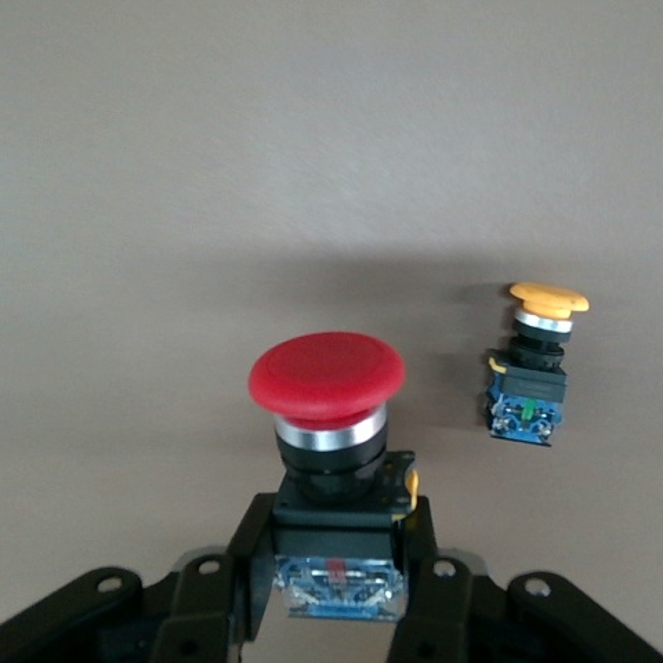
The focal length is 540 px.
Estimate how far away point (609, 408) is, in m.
0.30
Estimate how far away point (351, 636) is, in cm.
33.3
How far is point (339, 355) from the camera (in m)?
0.14
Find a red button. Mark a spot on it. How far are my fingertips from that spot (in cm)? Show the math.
Where the fingertips would meet: pixel (343, 528), depth ≈ 16.4 cm
Red button: pixel (325, 380), depth ≈ 12.8 cm
Forward = object depth - fingertip depth = 12.8 - 16.4 = -3.6 cm
Right of the fingertips ≈ -0.2 cm
Down from the fingertips ≈ -4.9 cm
Distance = √(forward² + right² + down²) = √((-3.6)² + (-0.2)² + (-4.9)²) = 6.1 cm
